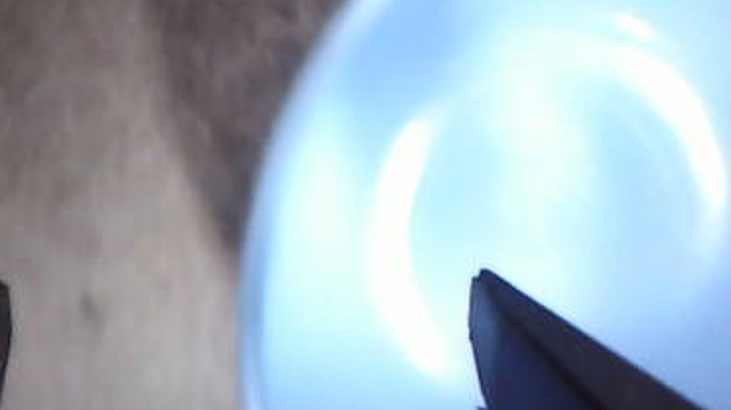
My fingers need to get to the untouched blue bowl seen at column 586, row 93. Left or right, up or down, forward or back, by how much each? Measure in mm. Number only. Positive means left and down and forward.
(-64, -10, 54)
